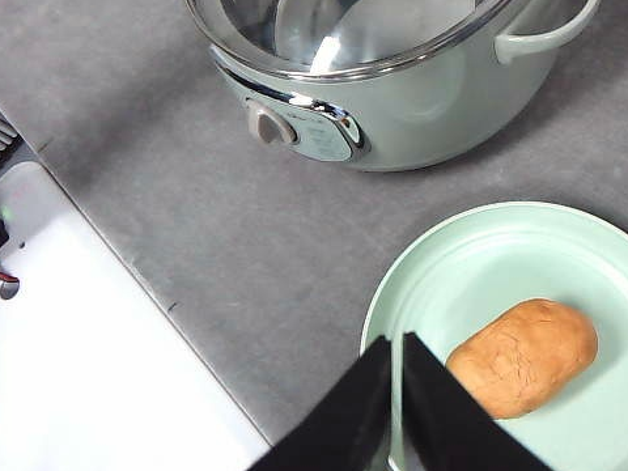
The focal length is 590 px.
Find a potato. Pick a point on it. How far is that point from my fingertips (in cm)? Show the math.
Where the fingertips would meet: pixel (398, 354), depth ≈ 12.3 cm
Potato: pixel (518, 361), depth ≈ 32.7 cm
Forward = object depth - fingertip depth = 32.7 - 12.3 = 20.4 cm
Right of the fingertips ≈ 6.8 cm
Down from the fingertips ≈ 5.3 cm
Straight-line distance = √(forward² + right² + down²) = √(20.4² + 6.8² + 5.3²) = 22.1 cm
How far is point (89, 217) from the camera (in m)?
0.503
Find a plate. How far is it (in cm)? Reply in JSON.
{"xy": [616, 433], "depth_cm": 34.6}
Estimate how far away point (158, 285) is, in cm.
46.2
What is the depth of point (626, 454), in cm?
34.0
